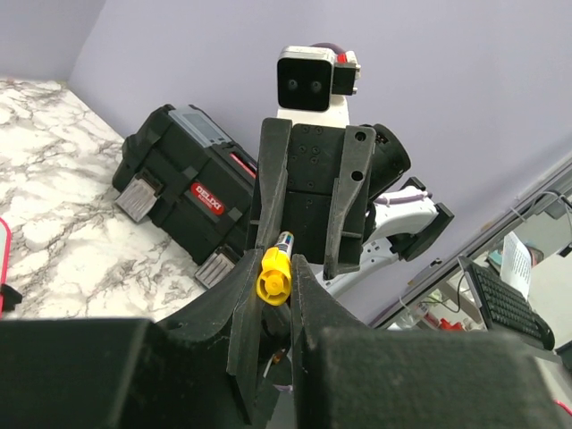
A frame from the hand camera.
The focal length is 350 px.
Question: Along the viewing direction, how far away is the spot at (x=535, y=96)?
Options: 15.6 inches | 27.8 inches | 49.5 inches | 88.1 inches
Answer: 27.8 inches

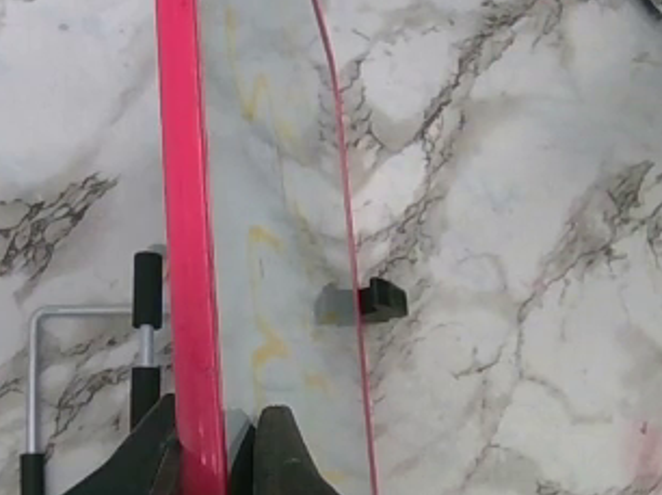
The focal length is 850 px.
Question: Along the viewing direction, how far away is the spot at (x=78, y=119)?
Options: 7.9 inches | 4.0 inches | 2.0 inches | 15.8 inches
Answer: 15.8 inches

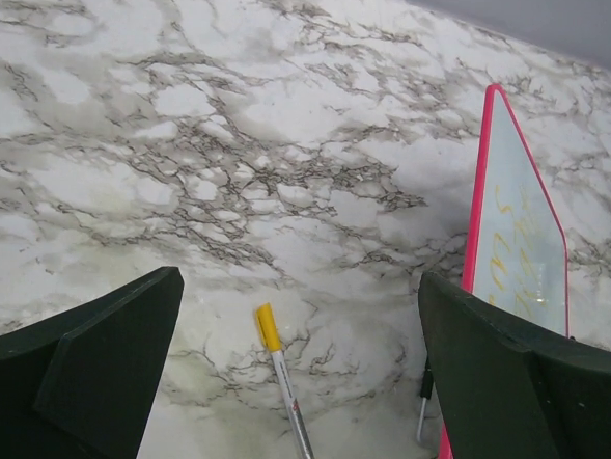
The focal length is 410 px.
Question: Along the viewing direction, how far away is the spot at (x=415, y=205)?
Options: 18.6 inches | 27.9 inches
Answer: 18.6 inches

